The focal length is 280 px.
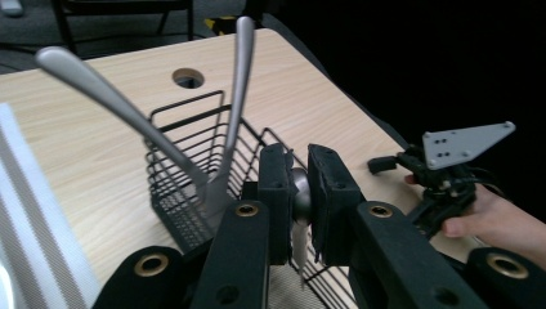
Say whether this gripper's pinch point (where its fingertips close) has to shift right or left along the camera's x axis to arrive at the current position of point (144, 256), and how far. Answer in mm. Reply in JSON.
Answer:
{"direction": "left", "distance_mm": 37}

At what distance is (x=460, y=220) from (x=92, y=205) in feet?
1.32

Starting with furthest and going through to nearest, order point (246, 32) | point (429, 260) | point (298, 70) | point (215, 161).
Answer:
point (298, 70) → point (215, 161) → point (246, 32) → point (429, 260)

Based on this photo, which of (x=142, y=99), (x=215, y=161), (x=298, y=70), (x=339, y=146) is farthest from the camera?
(x=298, y=70)

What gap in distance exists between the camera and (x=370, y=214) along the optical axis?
7.0cm

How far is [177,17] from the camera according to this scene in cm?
159.9

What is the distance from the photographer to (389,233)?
0.06 meters

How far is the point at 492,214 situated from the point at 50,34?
1706 millimetres

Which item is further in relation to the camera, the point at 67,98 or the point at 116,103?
the point at 67,98

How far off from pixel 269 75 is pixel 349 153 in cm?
19.7

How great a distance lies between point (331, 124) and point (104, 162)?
12.96 inches

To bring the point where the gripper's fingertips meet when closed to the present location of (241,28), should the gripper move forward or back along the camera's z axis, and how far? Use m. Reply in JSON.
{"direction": "forward", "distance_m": 0.103}

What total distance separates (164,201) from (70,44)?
0.96 meters

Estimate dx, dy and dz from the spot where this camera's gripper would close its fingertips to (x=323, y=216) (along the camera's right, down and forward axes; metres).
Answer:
(0.005, 0.011, -0.032)

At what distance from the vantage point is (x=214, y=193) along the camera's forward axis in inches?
9.05

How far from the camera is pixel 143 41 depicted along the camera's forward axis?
139.7cm

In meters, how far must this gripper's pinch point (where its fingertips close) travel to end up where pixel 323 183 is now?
0.03

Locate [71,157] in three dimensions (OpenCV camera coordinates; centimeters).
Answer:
(-22.5, 0.3, 30.9)

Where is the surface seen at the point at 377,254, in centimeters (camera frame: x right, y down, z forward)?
(2.2, 2.1, 5.9)

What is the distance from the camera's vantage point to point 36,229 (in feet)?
0.85

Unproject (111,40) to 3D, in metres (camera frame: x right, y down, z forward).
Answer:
(-0.782, -0.552, 1.341)

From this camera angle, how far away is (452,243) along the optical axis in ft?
1.25

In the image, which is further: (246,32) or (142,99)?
(142,99)

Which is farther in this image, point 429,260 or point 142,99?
point 142,99

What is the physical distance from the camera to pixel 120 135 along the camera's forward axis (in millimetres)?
342

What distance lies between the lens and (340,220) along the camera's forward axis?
3.14 inches

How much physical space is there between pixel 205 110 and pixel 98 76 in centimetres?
23.7
